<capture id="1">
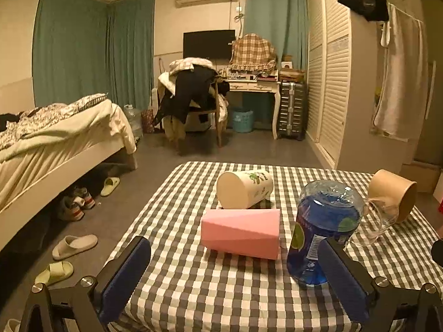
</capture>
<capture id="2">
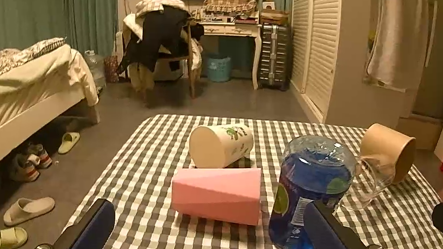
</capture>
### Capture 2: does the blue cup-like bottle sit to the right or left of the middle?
right

